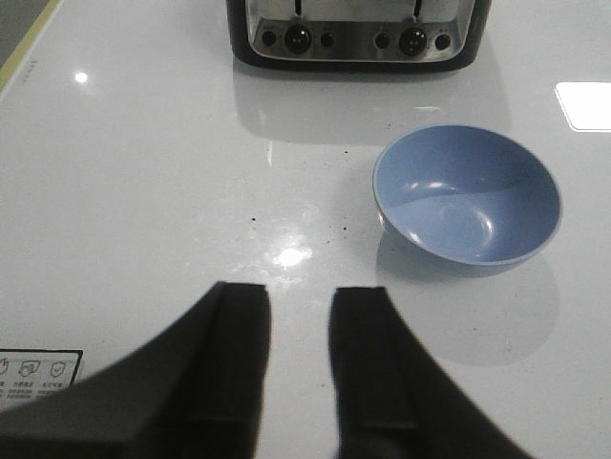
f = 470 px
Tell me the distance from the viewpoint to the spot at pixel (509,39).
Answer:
55.1 cm
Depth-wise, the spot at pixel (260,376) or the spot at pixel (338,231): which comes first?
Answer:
the spot at pixel (260,376)
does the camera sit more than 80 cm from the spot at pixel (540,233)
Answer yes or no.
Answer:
no
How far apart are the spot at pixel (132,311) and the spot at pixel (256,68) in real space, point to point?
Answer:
30.2 cm
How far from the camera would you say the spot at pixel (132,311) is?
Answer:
34.9 cm
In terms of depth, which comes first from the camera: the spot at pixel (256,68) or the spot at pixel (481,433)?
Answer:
the spot at pixel (481,433)
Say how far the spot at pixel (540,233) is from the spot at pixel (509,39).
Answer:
31.5 cm
